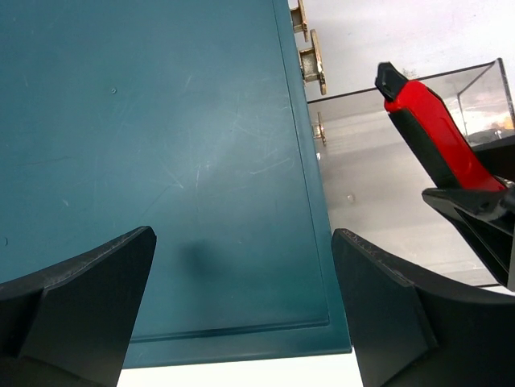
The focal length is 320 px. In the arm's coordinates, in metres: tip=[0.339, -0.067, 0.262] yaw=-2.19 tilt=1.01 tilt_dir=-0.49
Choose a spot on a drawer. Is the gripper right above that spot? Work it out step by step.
Drawer: pixel (156, 113)
Spot straight below the gripper: (250, 234)
Error right in the image ≈ -0.058 m
Error up in the image ≈ 0.071 m
Image right, in the arm's axes = (cos(yaw), sin(yaw)) = (cos(-2.19), sin(-2.19)) = (-0.580, -0.814)
Image up, in the arm's axes = (-sin(yaw), cos(yaw)) = (0.814, -0.580)
Move = error right · image right + error up · image up = -0.058 · (-0.580, -0.814) + 0.071 · (0.814, -0.580) = (0.091, 0.006) m
New position = tip + move = (0.339, -0.067) + (0.091, 0.006) = (0.430, -0.061) m
Distance to move = √(0.091² + 0.006²) = 0.091 m
Lined up (within 0.02 m)? 0.091 ≥ 0.02, so no
